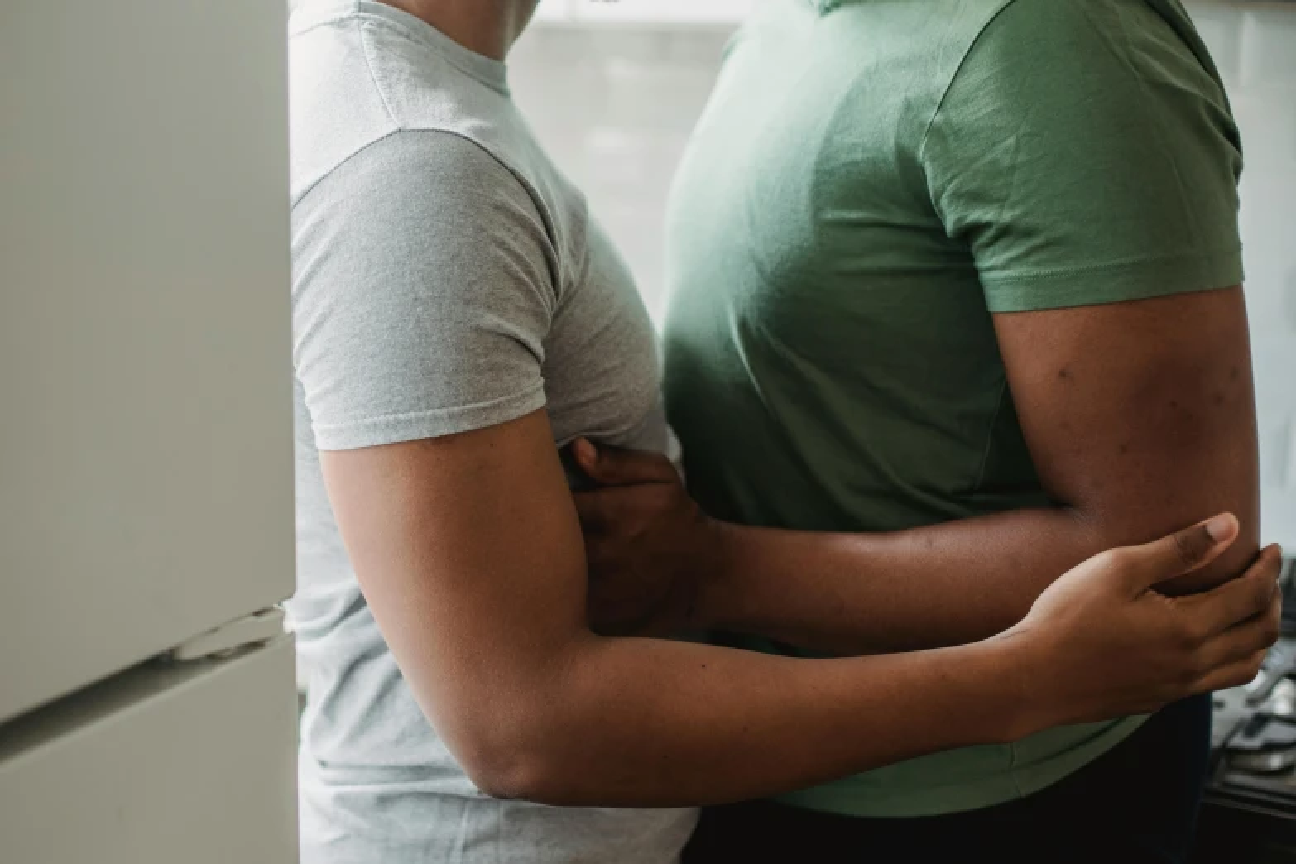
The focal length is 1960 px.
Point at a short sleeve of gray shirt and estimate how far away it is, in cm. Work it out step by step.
Pixel: (419, 293)
Edge pixels: (399, 439), (439, 131)
Span in pixels = sqrt((439 - 399)^2 + (439 - 131)^2) = 311 px
Physical span: about 20.0 cm
Distance = focal length * physical span / span in pixels = 1960 * 20.0 / 311 = 126.0 cm
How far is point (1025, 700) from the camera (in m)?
1.41
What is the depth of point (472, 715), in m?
1.31
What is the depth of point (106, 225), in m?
0.98
